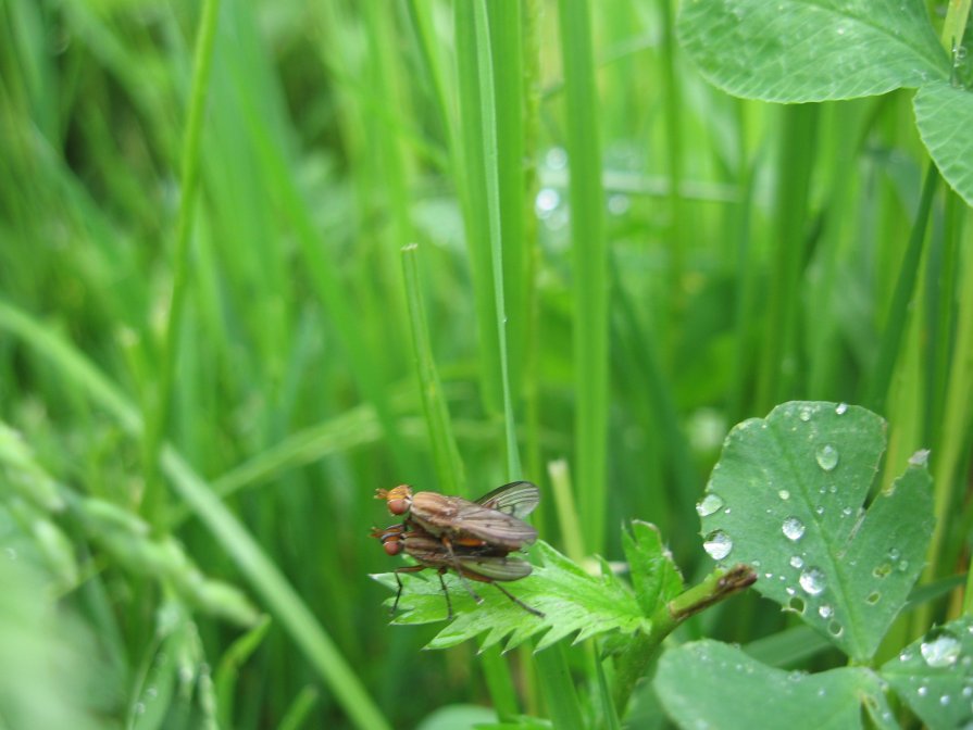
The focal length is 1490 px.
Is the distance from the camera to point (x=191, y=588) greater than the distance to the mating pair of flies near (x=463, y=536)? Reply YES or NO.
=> YES.
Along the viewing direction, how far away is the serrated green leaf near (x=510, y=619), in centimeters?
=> 8.2 cm.
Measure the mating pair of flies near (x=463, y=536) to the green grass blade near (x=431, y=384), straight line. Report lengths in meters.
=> 0.009 m.
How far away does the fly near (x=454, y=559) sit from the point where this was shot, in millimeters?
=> 84 mm.
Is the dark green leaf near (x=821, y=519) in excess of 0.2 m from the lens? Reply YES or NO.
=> NO.
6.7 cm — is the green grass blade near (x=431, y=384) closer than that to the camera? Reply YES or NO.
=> NO.
